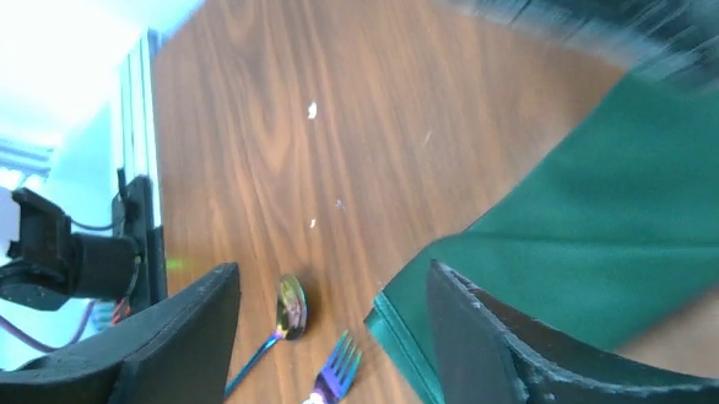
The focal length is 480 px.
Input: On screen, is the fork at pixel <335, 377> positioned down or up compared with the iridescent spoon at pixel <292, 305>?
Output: down
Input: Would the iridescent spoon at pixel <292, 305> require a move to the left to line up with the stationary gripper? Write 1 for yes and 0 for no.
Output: 0
